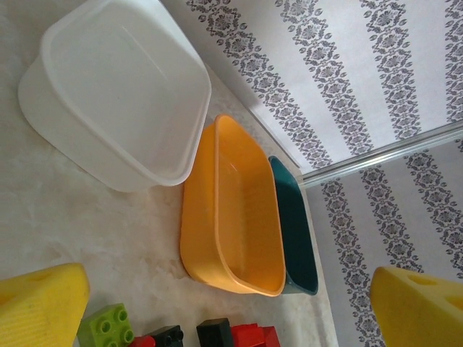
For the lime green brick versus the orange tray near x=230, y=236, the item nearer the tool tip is the lime green brick.
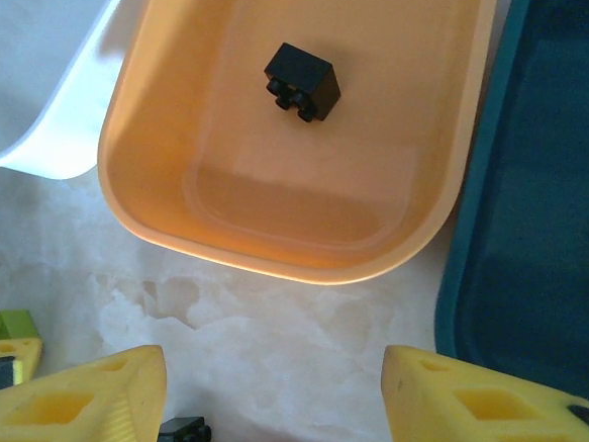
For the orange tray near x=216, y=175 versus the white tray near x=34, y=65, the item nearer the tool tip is the orange tray.
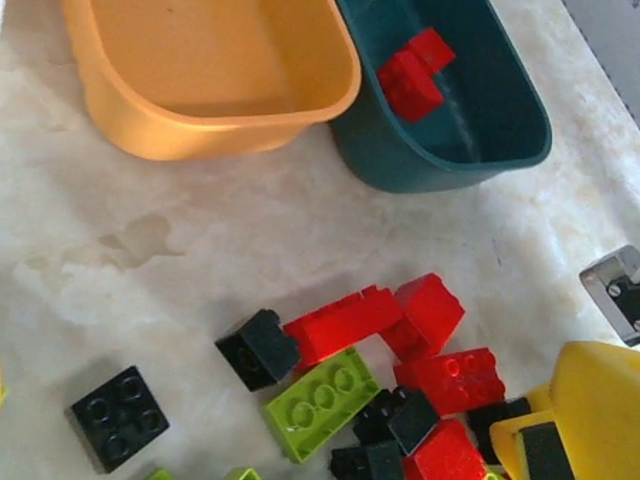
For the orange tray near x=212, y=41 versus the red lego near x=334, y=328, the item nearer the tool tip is the red lego.
